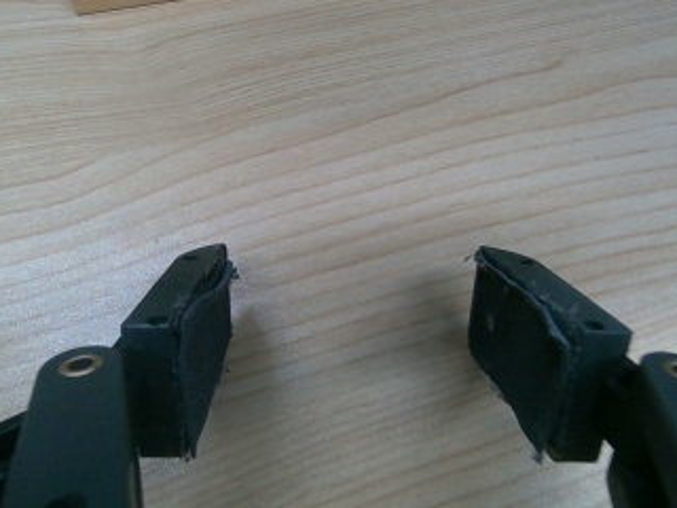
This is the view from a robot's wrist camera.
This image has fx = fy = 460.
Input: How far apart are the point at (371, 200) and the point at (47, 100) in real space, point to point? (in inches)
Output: I'd say 4 in.
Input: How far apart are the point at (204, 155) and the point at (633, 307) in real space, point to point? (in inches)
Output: I'd say 5 in.
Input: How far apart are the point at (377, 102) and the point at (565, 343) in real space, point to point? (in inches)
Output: I'd say 4 in.
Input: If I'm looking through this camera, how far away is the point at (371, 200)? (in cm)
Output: 13 cm or so.
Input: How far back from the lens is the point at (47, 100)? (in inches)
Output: Around 6 in.
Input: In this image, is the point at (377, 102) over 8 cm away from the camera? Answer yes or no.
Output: Yes.
